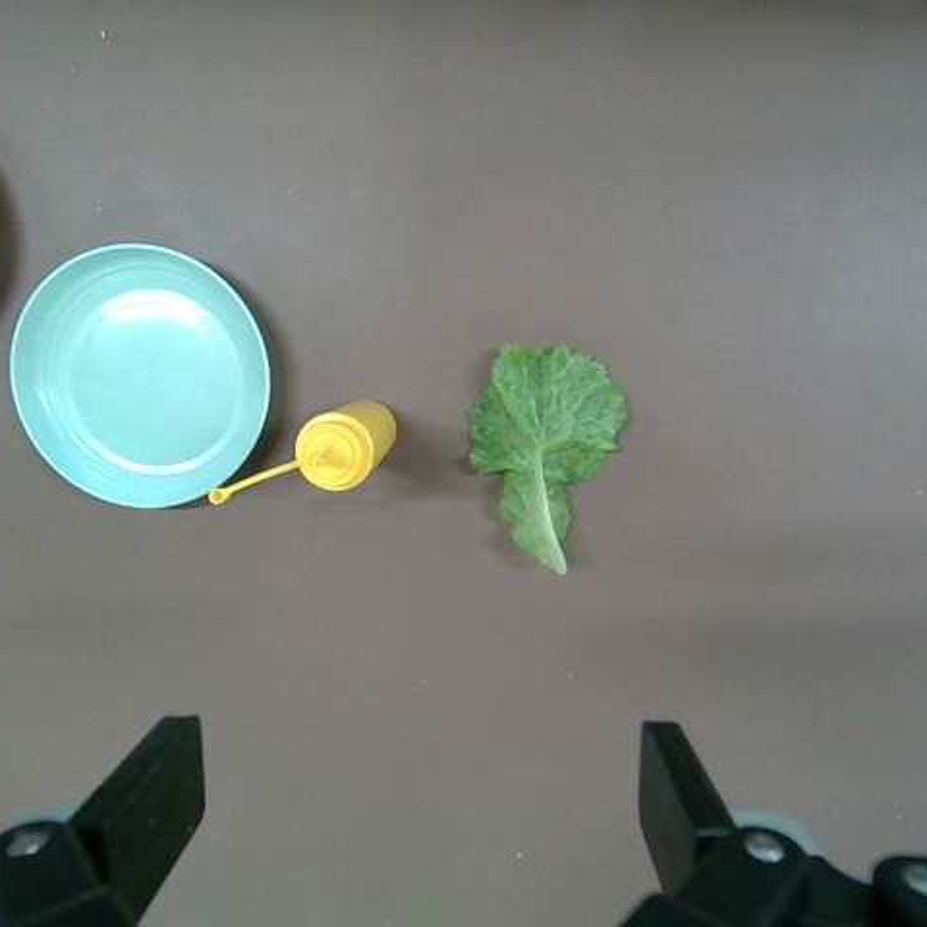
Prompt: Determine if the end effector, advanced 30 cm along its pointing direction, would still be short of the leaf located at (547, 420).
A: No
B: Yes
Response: B: Yes

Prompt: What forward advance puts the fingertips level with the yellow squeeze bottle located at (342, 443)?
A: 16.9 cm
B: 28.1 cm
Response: B: 28.1 cm

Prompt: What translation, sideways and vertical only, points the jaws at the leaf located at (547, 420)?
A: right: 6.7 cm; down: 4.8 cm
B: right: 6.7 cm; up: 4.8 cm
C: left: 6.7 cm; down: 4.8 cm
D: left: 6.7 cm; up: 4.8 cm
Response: B: right: 6.7 cm; up: 4.8 cm

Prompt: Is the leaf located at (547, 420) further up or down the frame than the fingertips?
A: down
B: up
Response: B: up

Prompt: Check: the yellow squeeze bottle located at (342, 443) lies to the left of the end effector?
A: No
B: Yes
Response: B: Yes

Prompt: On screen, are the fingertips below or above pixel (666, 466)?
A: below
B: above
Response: A: below

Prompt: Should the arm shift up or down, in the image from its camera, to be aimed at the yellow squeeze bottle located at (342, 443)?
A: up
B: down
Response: A: up

